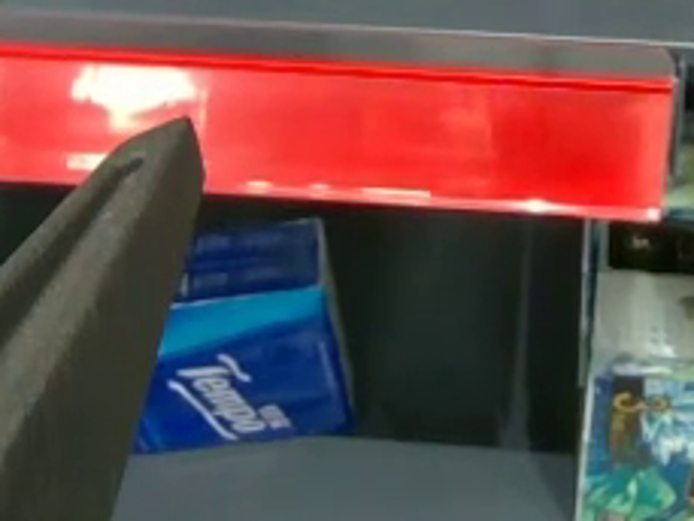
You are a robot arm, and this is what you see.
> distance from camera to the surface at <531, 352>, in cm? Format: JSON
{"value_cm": 65.9}
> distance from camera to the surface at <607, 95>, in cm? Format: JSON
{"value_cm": 22.9}
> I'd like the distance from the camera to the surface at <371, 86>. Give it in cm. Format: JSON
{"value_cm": 23.9}
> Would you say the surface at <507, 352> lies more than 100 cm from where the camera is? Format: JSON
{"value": false}
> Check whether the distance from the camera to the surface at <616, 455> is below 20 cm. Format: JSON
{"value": false}
